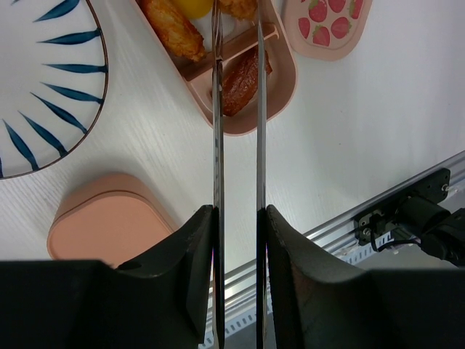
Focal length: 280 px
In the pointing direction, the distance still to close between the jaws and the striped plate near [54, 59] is 13.5cm.
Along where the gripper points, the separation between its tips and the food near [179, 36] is 15.2cm.
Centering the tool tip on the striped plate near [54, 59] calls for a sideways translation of 15.0cm to the left.
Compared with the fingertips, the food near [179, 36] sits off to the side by 4.8cm to the left.
